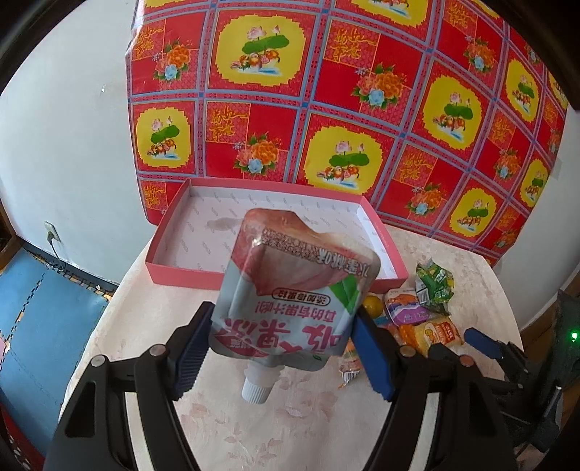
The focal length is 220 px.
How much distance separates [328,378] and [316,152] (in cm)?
27.0

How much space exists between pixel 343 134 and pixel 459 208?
25.2 cm

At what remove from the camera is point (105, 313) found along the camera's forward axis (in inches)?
5.99

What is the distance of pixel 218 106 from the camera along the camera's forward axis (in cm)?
24.5

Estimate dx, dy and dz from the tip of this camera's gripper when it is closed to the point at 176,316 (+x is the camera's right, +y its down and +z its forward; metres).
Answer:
(-0.091, 0.026, 0.041)

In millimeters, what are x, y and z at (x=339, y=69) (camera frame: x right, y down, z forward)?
(71, -217, 201)

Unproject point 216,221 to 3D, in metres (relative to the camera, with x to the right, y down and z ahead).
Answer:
(-0.080, -0.032, 0.267)

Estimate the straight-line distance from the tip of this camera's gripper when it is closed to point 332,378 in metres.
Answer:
0.088

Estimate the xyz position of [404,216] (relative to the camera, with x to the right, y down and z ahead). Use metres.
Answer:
(0.208, -0.052, 0.334)

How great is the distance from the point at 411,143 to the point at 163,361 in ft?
1.141

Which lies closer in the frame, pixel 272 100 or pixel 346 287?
pixel 346 287

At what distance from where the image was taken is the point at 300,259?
0.083 m

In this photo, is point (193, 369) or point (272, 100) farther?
point (272, 100)

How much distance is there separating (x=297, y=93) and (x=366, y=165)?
0.138m

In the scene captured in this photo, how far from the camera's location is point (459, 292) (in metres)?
0.252

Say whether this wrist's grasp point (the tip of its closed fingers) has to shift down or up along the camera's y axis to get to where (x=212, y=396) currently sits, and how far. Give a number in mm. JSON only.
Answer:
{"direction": "down", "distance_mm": 75}

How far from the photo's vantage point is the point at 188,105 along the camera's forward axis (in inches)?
9.57

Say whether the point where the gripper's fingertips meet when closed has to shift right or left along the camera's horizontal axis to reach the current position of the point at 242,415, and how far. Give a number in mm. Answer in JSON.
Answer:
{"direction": "left", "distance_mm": 28}

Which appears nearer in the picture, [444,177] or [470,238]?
[444,177]

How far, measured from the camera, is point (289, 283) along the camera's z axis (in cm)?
8.5

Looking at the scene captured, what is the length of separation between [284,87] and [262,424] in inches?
13.50

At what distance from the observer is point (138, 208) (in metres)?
0.386

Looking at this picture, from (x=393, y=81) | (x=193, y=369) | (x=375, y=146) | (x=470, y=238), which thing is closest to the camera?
(x=193, y=369)

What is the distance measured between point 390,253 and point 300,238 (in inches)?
8.26

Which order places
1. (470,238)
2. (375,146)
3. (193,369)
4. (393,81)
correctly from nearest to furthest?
(193,369) → (393,81) → (375,146) → (470,238)

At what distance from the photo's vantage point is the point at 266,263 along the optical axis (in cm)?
8.1

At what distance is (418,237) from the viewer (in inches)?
13.07
